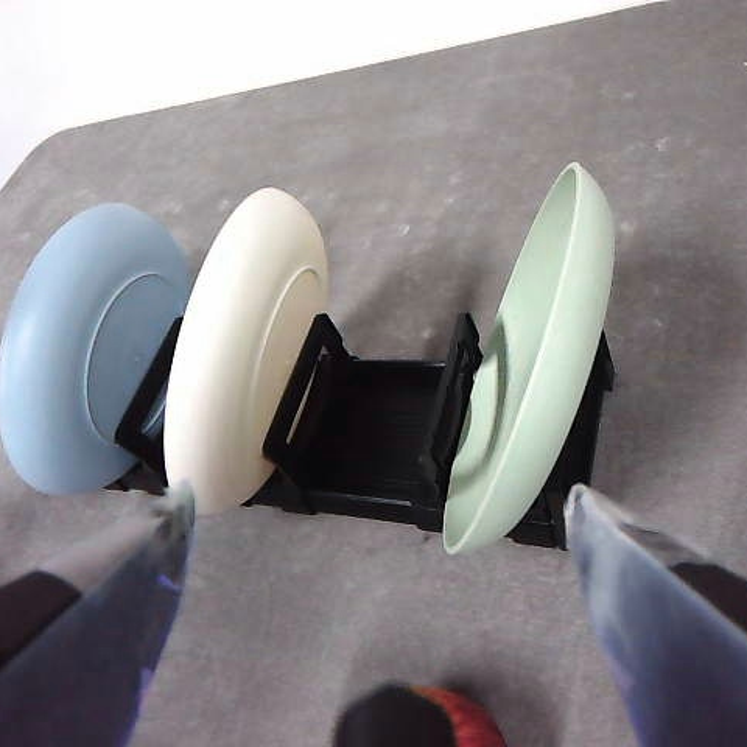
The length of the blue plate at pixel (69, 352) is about 19.0 cm.
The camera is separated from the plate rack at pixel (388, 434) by 47.2 cm.
